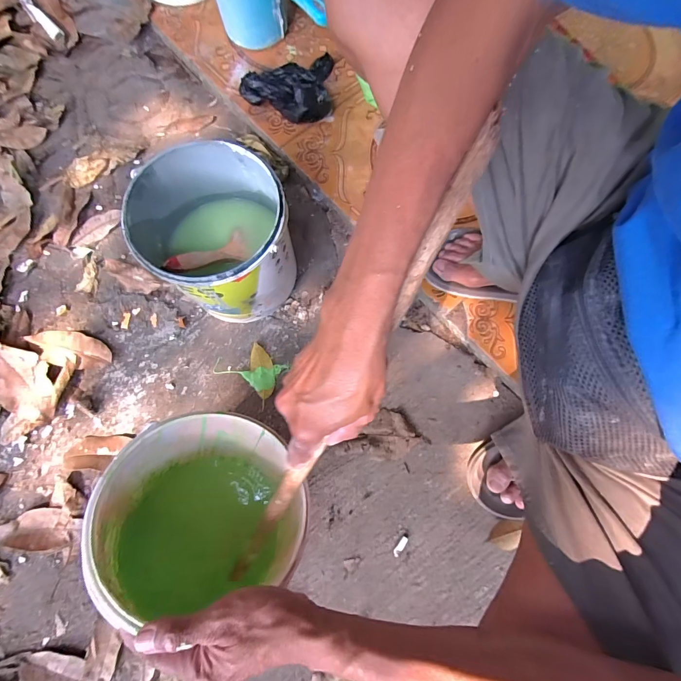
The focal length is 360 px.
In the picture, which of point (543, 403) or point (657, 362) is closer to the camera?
point (657, 362)

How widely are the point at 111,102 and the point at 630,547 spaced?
38.95 inches

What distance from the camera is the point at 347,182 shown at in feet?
1.980

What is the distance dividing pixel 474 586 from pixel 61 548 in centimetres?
56.5

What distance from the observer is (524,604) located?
27.1 centimetres

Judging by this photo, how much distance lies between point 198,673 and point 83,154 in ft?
2.578

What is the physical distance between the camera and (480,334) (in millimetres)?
550

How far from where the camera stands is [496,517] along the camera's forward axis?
1.668 ft

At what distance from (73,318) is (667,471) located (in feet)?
2.508

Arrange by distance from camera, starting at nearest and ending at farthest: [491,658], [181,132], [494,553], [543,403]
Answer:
1. [491,658]
2. [543,403]
3. [494,553]
4. [181,132]

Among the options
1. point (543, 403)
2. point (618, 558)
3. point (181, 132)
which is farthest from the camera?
point (181, 132)

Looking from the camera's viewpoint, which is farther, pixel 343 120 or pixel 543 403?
pixel 343 120

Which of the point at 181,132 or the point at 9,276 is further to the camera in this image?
the point at 181,132

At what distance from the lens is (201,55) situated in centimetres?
67.3

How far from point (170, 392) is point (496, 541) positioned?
1.676ft

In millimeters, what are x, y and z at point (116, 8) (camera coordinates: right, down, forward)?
(-442, -657, 710)

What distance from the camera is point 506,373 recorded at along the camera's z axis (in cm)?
54.5

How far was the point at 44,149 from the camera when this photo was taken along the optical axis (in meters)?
0.649

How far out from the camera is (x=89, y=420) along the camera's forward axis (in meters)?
0.537

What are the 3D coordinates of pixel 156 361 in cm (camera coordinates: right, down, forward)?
(-28.5, 3.2, 55.6)

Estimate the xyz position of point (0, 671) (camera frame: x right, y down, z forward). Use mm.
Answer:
(-431, 419, 455)

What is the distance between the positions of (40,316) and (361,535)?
605mm

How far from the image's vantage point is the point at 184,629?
0.825 ft
